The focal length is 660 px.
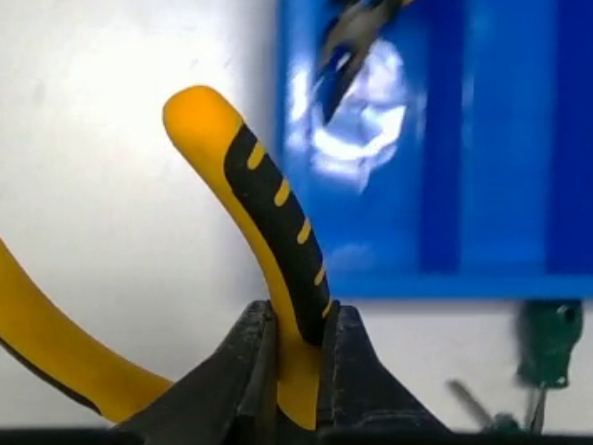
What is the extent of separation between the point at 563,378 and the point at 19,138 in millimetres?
327

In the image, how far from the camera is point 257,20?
0.358 metres

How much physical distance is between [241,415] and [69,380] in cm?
6.1

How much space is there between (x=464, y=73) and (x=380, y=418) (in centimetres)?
27.4

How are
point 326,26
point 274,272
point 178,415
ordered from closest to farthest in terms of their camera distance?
point 178,415 < point 274,272 < point 326,26

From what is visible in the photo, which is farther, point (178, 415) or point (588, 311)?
point (588, 311)

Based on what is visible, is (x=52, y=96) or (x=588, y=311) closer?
(x=52, y=96)

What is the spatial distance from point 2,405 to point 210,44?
8.50 inches

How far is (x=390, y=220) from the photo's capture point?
37.2 centimetres

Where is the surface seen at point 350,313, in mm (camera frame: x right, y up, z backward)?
(11, -19, -136)

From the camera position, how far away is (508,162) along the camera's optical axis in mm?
383

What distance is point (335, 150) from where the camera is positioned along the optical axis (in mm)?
365

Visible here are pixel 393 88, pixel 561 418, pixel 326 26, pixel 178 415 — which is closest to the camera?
pixel 178 415

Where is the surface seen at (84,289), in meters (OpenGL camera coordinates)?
(-0.109, -0.035, -0.347)

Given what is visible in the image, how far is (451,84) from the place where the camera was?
0.338m

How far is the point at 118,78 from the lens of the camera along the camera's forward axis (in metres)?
0.347

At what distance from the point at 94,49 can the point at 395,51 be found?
16.0cm

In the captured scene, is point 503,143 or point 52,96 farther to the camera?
point 503,143

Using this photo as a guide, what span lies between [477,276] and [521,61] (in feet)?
0.504

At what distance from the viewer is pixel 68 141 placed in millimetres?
343

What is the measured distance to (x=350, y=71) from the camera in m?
0.344

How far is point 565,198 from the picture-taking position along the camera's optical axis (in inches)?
14.63

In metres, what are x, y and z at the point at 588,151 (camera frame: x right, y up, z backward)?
(0.159, 0.038, -0.352)
